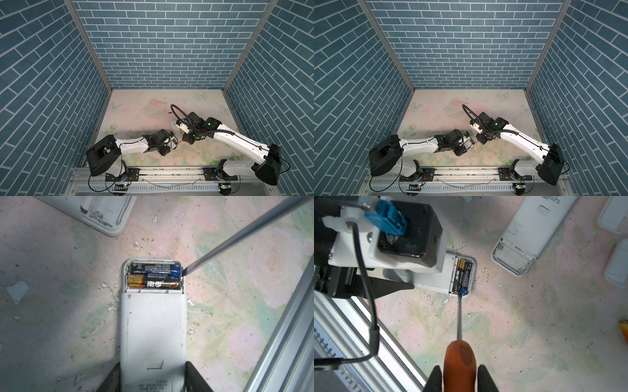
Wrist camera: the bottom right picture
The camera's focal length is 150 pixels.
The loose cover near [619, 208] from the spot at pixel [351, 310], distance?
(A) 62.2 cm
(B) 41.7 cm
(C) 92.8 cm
B
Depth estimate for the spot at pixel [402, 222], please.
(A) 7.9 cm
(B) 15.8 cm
A
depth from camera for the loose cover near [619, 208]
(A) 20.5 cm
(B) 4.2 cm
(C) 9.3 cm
A
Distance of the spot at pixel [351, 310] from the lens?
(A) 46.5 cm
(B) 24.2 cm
B
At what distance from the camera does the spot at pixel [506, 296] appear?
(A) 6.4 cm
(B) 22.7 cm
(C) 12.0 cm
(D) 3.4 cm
B
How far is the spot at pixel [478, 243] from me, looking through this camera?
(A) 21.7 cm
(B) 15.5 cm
A
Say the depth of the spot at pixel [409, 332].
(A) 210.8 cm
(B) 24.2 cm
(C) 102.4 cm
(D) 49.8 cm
B
